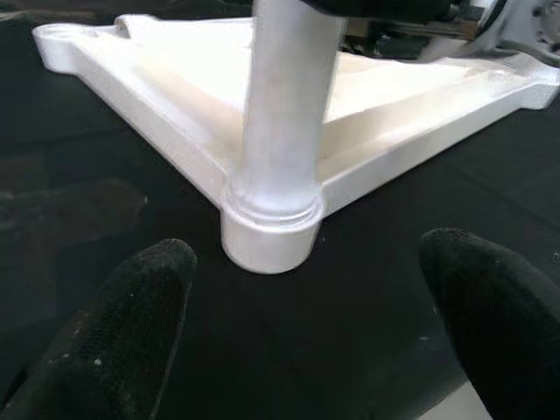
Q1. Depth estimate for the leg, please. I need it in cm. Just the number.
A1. 14.4

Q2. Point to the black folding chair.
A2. Not visible.

